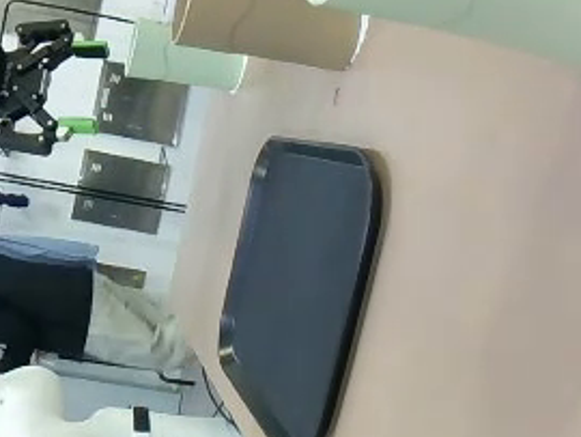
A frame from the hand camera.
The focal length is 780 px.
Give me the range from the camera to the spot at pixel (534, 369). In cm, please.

~37.9 centimetres.

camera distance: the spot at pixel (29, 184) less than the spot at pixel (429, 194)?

No.

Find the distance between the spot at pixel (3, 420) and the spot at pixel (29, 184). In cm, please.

~337.9 centimetres.

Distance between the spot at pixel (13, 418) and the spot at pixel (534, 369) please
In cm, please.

~84.1 centimetres.

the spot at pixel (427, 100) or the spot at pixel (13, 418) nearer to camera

The spot at pixel (427, 100).

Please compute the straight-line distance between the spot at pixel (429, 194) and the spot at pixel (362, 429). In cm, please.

~17.1 centimetres.

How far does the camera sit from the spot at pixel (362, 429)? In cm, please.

~54.3 centimetres.

